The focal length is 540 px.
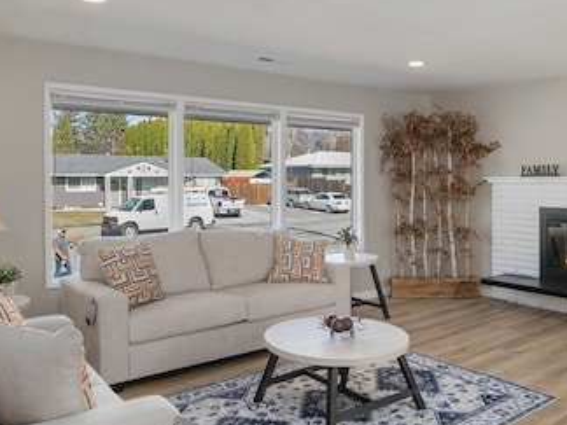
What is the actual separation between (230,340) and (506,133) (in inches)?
157

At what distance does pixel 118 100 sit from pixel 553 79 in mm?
4307

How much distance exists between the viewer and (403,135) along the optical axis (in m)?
6.03

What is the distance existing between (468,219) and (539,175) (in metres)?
1.00

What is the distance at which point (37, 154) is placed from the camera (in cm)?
412

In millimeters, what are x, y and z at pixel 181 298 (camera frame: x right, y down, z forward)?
(-739, 624, 3893)

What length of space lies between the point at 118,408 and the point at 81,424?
131mm

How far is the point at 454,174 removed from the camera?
20.3 feet

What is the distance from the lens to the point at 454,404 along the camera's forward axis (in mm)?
3112

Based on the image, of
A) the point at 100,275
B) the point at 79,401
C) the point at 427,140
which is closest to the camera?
the point at 79,401

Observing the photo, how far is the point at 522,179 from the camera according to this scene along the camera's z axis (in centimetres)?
573

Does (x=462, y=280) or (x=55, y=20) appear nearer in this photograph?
(x=55, y=20)

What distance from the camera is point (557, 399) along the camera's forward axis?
3198 millimetres

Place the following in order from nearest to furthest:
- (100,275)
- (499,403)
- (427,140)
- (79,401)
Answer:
(79,401) → (499,403) → (100,275) → (427,140)

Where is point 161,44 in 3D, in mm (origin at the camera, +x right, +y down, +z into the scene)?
(-933, -1291, 4180)

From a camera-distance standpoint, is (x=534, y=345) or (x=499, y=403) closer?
(x=499, y=403)

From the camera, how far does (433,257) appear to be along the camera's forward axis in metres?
6.37

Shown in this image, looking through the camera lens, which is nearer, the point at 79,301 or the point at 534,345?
the point at 79,301

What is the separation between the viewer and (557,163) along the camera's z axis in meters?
5.53

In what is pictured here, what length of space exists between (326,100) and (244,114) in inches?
39.6

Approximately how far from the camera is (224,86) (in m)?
5.01

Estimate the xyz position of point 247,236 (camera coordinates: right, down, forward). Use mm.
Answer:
(-303, 212, 4582)

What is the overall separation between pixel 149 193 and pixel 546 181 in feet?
13.1
